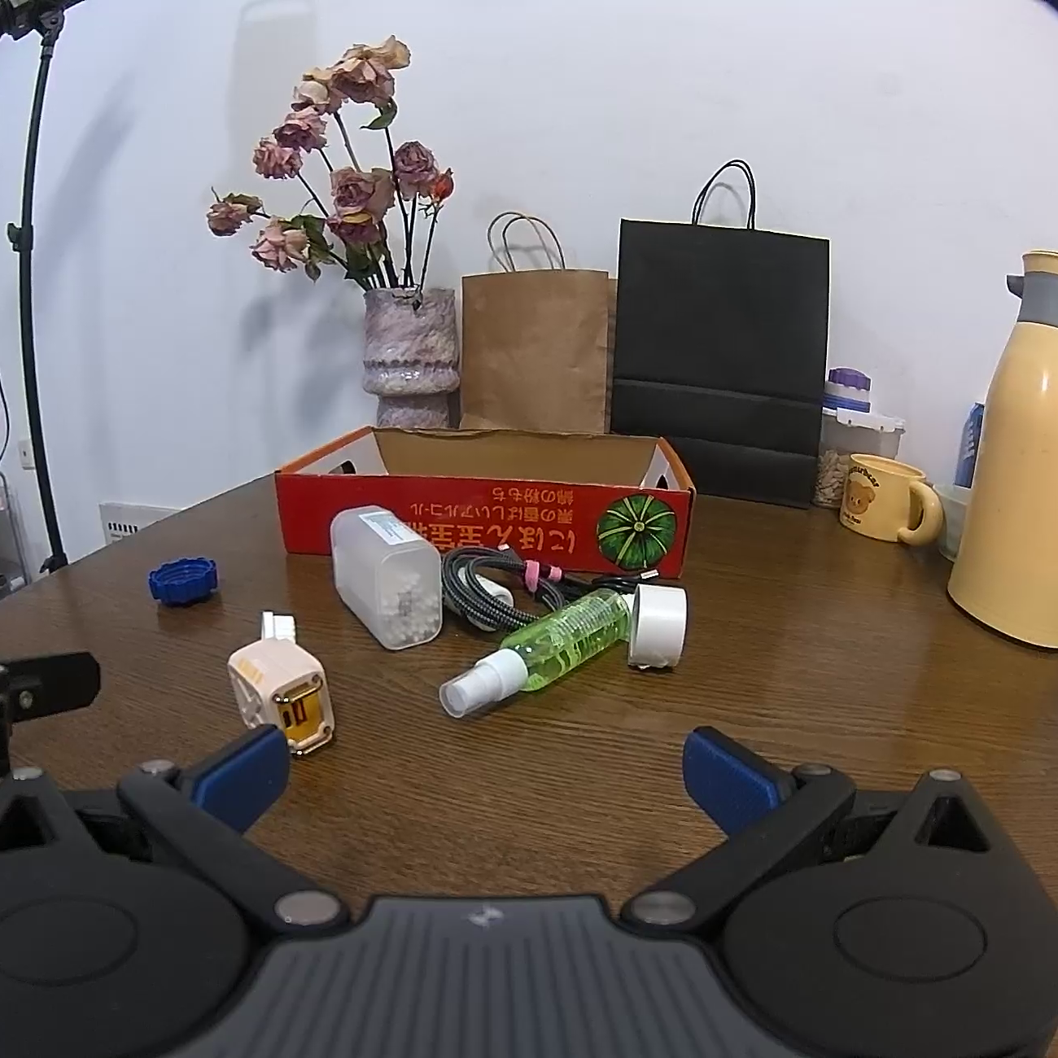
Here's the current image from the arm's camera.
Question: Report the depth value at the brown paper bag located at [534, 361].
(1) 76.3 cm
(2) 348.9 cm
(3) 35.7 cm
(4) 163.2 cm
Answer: (1)

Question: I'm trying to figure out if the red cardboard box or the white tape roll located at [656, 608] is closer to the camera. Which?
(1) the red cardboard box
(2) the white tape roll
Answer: (2)

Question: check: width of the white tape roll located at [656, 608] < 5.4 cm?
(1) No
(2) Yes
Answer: (2)

